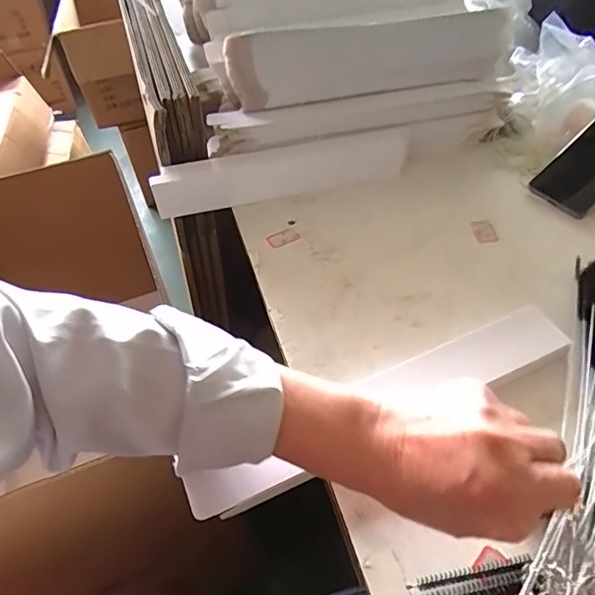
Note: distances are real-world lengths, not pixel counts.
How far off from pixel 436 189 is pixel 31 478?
0.54m

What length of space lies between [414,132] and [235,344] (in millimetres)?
441

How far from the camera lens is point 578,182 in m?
0.56

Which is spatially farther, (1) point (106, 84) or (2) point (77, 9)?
(1) point (106, 84)

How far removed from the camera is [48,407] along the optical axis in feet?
0.92

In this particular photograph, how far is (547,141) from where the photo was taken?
0.63 meters

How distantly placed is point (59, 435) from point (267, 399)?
12.7cm

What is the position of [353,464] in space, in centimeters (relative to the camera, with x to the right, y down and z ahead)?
(3.3, 9.8, 28.9)

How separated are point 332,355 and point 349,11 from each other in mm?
482

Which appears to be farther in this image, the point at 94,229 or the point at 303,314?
the point at 94,229

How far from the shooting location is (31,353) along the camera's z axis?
269 mm

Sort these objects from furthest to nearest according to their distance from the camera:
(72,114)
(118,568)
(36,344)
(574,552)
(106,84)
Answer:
(72,114), (106,84), (118,568), (574,552), (36,344)

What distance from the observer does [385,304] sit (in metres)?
0.48

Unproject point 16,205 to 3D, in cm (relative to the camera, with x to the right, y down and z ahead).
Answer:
(-53.1, -17.5, 92.4)

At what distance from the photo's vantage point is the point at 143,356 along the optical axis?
28.5 centimetres

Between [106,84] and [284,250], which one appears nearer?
[284,250]

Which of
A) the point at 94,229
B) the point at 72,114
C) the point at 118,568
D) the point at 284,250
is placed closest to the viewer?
the point at 284,250

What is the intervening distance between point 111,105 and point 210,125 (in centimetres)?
104.3

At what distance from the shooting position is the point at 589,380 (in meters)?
0.38

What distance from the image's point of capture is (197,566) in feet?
2.58

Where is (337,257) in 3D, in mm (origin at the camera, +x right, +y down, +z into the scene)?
(44, -45, 538)

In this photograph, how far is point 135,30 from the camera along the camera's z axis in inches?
27.46

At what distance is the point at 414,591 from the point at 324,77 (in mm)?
530
